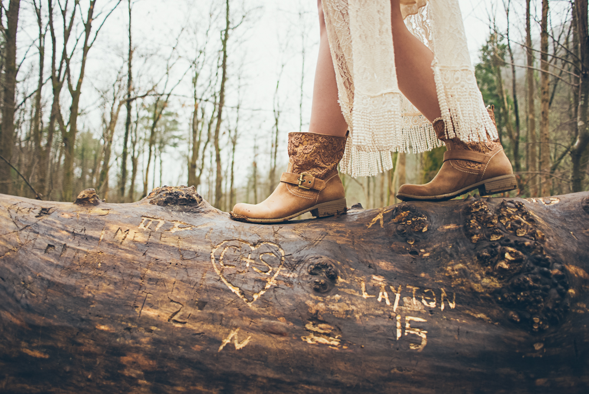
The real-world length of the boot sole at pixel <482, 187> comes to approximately 27.0 cm.
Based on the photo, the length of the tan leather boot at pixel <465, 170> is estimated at 26.0 cm.
